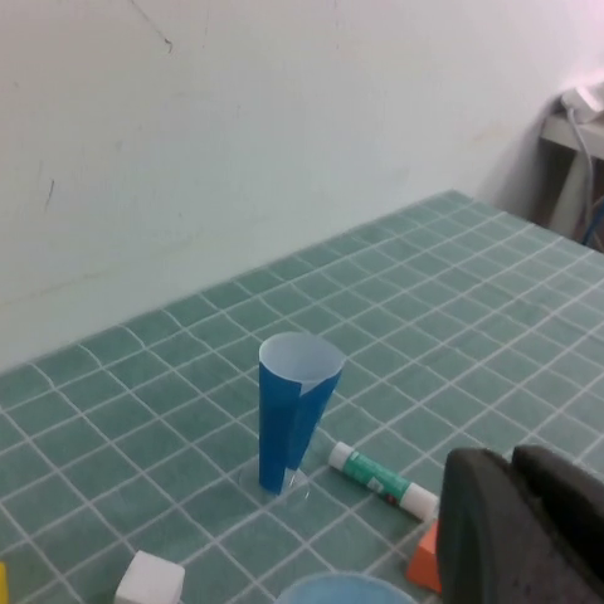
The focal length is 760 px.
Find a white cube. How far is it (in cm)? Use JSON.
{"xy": [152, 579], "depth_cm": 46.6}
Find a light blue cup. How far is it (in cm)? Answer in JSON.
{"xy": [301, 365], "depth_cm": 52.0}
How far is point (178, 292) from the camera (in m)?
0.787
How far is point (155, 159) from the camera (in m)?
0.675
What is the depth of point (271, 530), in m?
0.548
